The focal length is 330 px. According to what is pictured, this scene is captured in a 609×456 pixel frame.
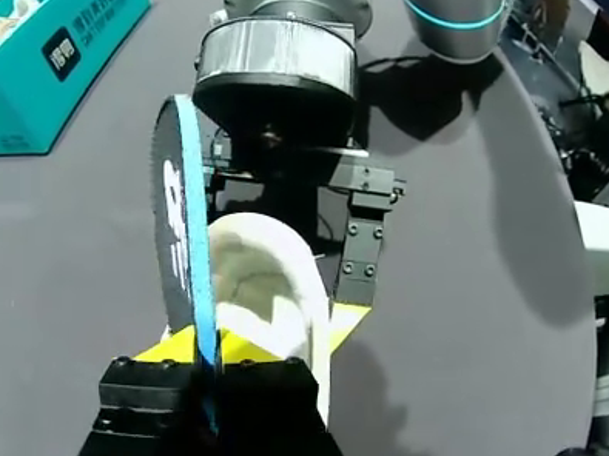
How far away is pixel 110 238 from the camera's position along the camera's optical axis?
241mm

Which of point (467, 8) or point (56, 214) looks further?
point (56, 214)

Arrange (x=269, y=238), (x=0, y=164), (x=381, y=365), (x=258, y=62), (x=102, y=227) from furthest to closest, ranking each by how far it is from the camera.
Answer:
(x=0, y=164) → (x=102, y=227) → (x=381, y=365) → (x=269, y=238) → (x=258, y=62)

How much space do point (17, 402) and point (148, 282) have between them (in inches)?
6.65

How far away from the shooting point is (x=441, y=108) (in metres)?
0.327

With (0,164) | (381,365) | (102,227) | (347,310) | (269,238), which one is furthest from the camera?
(0,164)

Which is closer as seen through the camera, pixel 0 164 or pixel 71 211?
pixel 71 211

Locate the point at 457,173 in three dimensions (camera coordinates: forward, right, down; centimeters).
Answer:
(28.7, 15.0, -4.9)

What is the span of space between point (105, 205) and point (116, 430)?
25.0cm

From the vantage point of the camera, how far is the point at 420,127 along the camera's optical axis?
312 mm

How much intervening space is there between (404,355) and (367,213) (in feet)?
0.371

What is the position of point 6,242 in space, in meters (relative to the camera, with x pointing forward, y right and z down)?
(0.228, -0.295, 0.020)

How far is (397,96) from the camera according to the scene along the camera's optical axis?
33.2 cm

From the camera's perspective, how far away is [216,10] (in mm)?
424

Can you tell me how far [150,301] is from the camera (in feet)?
0.724

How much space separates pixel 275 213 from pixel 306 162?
102 millimetres

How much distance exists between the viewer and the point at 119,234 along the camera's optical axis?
0.798ft

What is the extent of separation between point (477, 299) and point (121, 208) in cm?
31.2

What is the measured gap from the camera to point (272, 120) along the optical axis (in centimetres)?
12.7

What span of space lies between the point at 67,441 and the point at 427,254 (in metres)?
0.317

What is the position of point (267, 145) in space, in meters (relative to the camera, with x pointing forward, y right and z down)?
(0.166, -0.019, -0.043)

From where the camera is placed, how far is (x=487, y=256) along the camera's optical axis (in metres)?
0.250

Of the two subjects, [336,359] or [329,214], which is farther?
[329,214]
